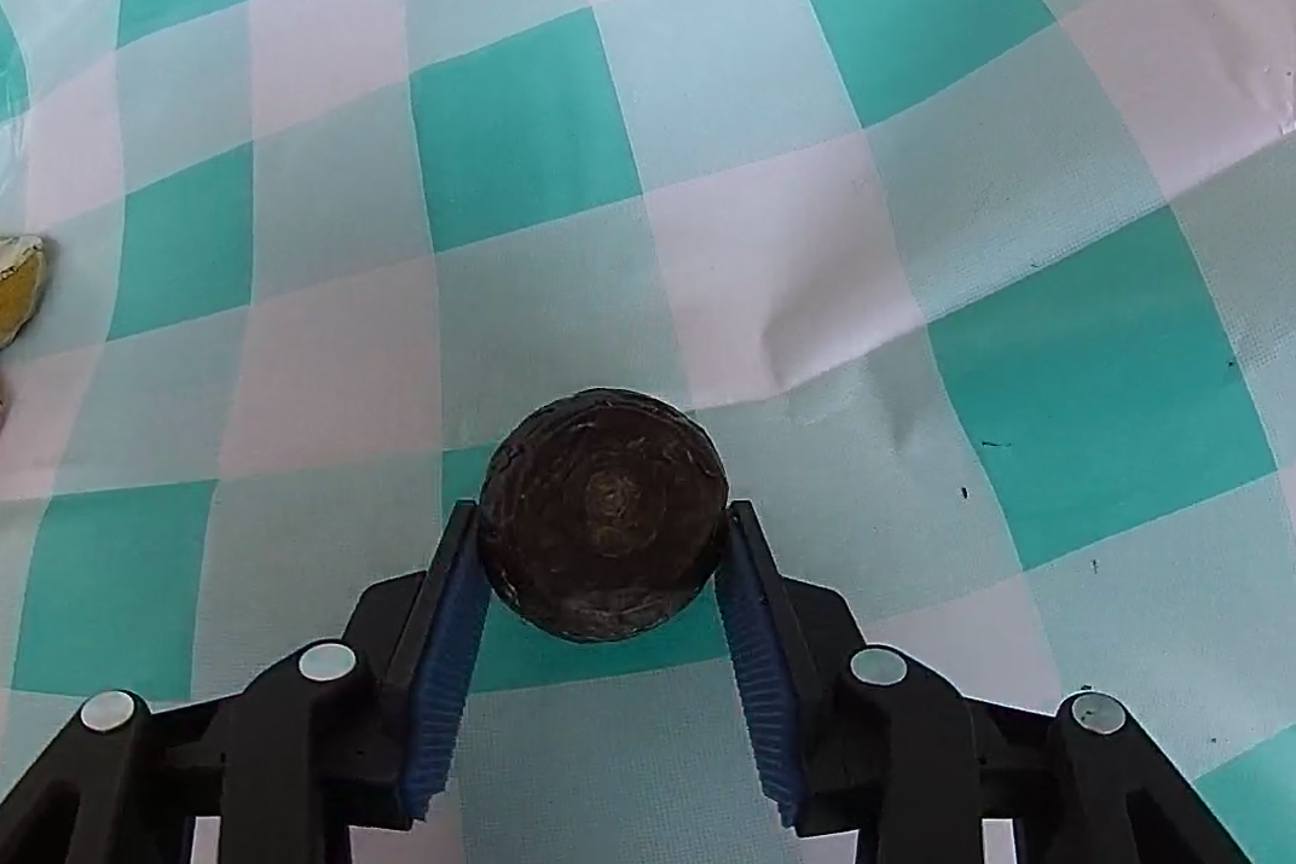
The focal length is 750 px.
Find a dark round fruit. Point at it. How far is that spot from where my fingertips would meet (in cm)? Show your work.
Where the fingertips would meet: pixel (608, 545), depth ≈ 12.9 cm
Dark round fruit: pixel (600, 523), depth ≈ 10.8 cm
Forward = object depth − fingertip depth = 10.8 − 12.9 = -2.1 cm
Right of the fingertips ≈ -0.1 cm
Down from the fingertips ≈ -0.9 cm
Total distance = √(forward² + right² + down²) = √((-2.1)² + (-0.1)² + (-0.9)²) = 2.3 cm
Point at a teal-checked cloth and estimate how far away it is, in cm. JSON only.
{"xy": [1057, 131], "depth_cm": 12.7}
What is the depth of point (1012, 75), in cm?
14.0
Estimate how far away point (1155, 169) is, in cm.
10.8
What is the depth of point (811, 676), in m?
0.077
